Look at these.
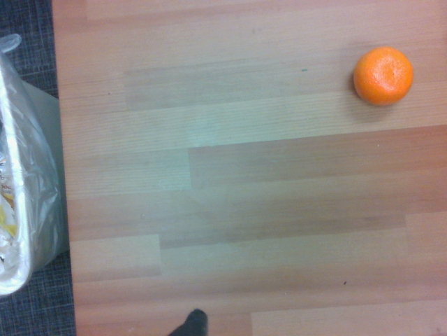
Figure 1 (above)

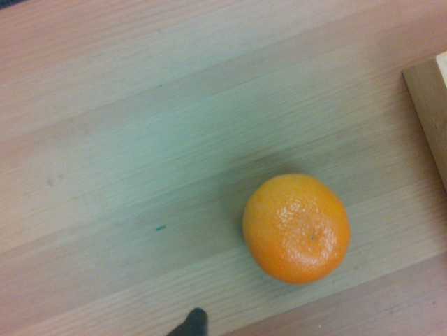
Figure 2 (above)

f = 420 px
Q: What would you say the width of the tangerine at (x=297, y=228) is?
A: 4.8 cm
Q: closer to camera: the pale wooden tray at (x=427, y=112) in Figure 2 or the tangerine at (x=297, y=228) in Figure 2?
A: the tangerine
